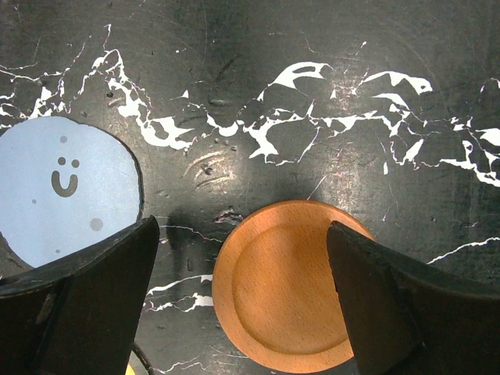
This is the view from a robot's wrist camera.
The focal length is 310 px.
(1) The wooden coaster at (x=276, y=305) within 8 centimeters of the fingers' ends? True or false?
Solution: True
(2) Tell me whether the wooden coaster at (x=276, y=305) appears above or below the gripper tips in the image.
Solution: Below
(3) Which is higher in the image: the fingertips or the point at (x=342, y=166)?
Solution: The point at (x=342, y=166)
